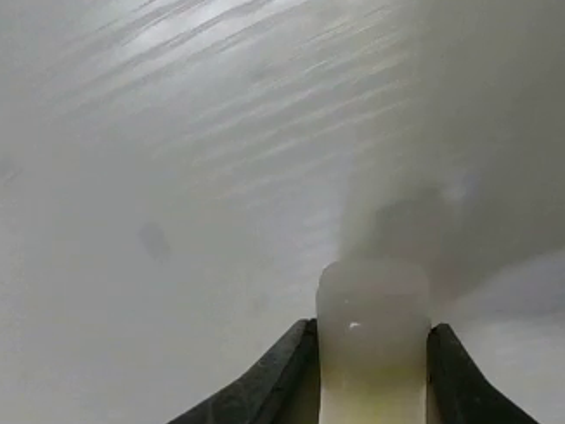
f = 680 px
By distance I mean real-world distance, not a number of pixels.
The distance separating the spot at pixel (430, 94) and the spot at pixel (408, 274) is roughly 0.038 meters.
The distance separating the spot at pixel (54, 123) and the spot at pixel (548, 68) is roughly 0.103 meters.
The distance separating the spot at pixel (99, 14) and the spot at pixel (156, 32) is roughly 0.011 meters.
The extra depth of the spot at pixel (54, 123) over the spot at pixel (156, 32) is 0.021 meters.
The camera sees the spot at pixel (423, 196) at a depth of 0.136 meters.
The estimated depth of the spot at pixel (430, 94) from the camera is 0.123 meters.
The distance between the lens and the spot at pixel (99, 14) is 0.137 meters.
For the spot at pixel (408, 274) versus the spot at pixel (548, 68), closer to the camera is the spot at pixel (548, 68).
